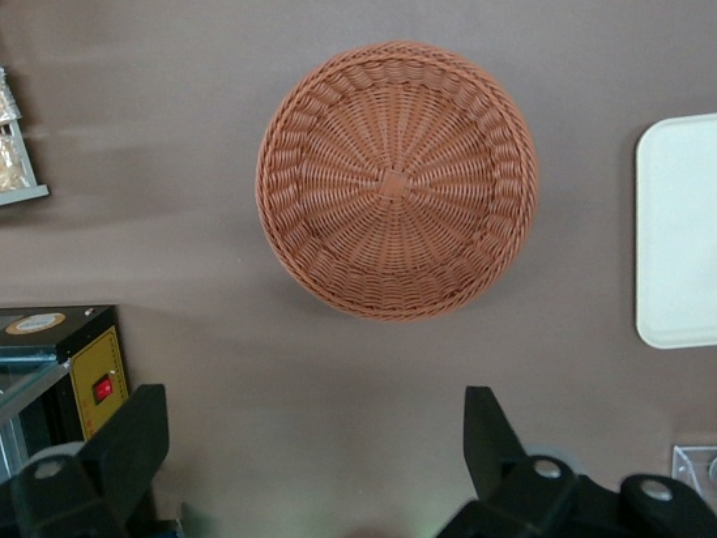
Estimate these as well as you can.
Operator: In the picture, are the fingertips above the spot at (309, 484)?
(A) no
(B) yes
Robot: B
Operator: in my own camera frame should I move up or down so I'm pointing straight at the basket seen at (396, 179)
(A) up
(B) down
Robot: A
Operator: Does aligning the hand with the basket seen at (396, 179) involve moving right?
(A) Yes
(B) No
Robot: A
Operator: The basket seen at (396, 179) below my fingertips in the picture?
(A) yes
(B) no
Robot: B
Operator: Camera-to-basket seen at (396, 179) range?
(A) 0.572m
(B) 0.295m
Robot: A
